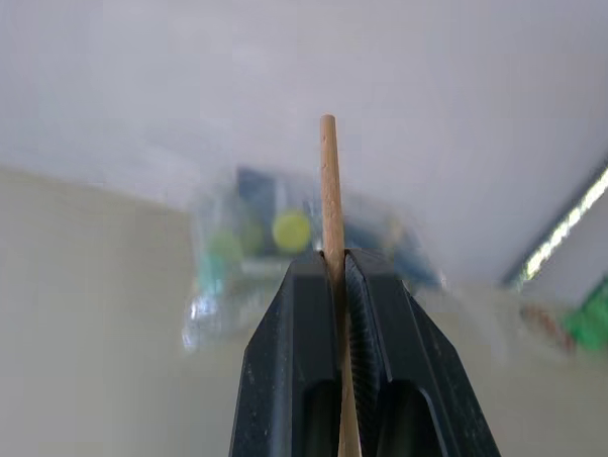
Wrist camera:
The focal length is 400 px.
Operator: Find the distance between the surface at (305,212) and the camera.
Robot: 39.7 cm
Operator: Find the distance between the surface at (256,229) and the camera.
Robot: 37.1 cm
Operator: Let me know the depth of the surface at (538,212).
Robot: 81.3 cm
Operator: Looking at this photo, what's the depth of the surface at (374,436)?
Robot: 6.4 cm
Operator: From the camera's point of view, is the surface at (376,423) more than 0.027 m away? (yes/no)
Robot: Yes
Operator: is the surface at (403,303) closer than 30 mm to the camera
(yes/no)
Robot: No
